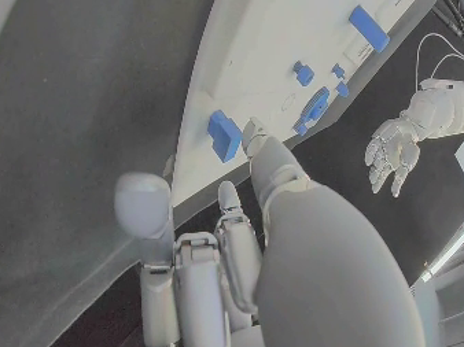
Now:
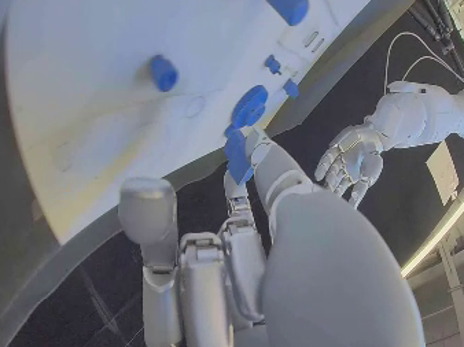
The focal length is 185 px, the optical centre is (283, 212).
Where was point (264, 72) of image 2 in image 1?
[331, 76]
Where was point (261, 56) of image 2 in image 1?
[332, 65]
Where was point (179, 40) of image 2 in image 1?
[310, 52]
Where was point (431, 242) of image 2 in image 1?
[461, 237]
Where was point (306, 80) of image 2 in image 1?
[353, 80]
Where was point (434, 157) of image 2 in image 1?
[463, 148]
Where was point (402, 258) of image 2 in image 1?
[435, 253]
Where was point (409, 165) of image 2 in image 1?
[440, 156]
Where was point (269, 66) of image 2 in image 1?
[335, 72]
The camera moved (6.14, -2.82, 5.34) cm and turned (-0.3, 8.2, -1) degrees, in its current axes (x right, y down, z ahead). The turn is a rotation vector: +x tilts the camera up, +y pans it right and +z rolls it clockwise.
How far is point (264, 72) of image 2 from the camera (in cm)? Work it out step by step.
In image 1: (331, 76)
Lens distortion: too large to triangulate
Depth by eye ≈ 20.4 cm
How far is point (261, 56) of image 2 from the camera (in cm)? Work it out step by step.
In image 1: (332, 65)
Lens distortion: too large to triangulate
Depth by eye ≈ 17.2 cm
